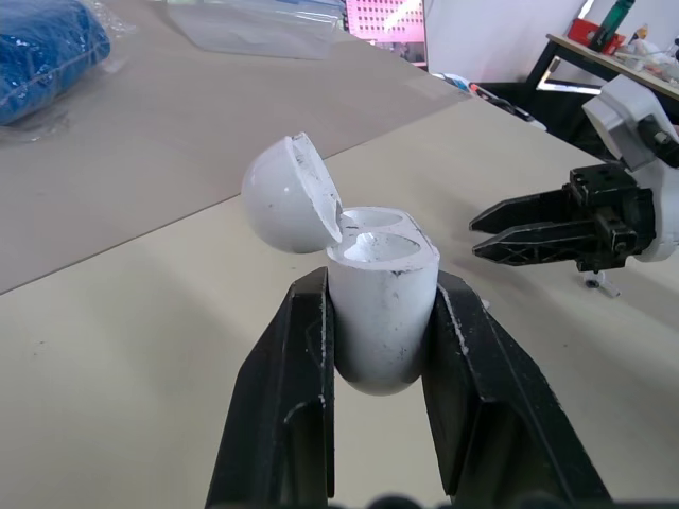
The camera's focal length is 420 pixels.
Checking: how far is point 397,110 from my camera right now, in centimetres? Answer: It's 48.8 cm away.
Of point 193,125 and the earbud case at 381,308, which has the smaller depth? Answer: That's the earbud case at 381,308.
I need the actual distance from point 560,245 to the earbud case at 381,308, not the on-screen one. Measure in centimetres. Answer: Roughly 23.0 cm.
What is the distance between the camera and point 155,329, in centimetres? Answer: It's about 18.8 cm away.
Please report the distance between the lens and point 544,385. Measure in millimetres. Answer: About 62 mm from the camera.
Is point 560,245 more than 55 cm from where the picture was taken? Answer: no
